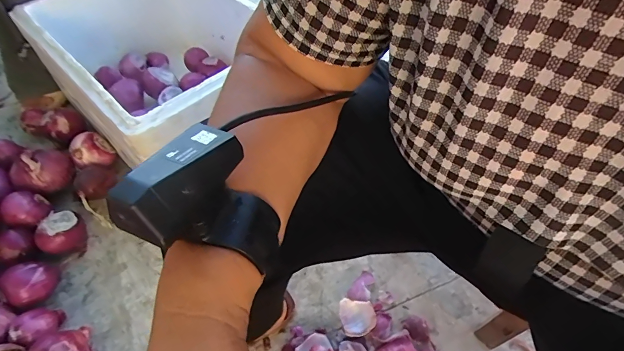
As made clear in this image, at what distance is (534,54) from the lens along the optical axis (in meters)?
0.176

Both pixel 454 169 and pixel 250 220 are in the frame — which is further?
pixel 454 169

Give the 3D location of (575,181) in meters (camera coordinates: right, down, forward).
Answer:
(0.142, 0.003, 0.193)

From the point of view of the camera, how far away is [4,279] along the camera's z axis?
0.623 m

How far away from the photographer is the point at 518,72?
18.3 cm

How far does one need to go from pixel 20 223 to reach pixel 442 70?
83.3 centimetres

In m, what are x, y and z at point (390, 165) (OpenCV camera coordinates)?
(0.087, -0.011, 0.400)

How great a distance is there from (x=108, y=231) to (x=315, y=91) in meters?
0.702

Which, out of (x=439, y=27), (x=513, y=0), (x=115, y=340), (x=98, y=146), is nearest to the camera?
(x=513, y=0)

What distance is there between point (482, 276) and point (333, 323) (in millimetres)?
487

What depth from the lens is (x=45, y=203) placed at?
740 mm

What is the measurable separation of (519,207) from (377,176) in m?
0.184

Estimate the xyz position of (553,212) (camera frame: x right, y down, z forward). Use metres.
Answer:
(0.140, 0.022, 0.207)

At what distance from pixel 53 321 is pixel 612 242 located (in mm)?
791

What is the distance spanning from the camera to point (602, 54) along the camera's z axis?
0.527 feet

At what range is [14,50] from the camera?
85.2 cm

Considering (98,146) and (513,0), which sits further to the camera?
(98,146)

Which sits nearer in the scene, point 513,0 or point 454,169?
point 513,0

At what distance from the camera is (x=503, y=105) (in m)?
0.195

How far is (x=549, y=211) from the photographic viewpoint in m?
0.208

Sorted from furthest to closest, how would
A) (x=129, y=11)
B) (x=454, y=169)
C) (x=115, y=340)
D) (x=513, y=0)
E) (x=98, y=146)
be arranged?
(x=129, y=11) > (x=98, y=146) > (x=115, y=340) > (x=454, y=169) > (x=513, y=0)

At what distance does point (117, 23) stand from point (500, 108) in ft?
3.516

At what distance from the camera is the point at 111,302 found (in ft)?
2.214
